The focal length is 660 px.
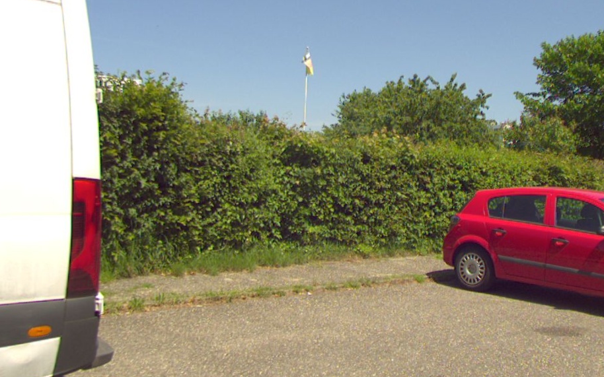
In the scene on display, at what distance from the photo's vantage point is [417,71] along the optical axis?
95.3 ft

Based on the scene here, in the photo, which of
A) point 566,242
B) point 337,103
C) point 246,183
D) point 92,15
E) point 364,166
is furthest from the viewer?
point 337,103

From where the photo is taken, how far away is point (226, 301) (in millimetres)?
7314

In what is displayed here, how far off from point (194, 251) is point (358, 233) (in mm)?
3276

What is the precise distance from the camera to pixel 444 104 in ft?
96.9

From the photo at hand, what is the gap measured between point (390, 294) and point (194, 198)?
9.62 ft

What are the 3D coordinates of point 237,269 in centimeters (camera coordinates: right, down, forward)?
(-87, 106, 895)

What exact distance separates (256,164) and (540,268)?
13.7 feet

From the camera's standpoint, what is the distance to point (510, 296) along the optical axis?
27.9 ft

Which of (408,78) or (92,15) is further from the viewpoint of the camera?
(408,78)

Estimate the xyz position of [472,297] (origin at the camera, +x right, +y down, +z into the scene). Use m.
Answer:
(2.20, 1.35, 8.36)

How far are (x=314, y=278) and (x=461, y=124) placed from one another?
20.3 meters

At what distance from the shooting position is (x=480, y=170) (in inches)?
509

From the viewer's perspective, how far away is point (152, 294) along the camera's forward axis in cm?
704

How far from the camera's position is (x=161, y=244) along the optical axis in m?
8.46

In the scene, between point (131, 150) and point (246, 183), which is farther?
point (246, 183)

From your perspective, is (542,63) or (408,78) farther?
(542,63)

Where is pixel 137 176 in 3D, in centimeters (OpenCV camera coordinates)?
(-200, -13, 801)

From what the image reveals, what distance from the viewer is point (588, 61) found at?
106 ft

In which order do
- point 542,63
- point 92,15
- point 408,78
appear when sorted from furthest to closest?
point 542,63 → point 408,78 → point 92,15

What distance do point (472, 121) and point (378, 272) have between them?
2166cm

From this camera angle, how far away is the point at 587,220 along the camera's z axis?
314 inches

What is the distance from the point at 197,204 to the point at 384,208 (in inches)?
146
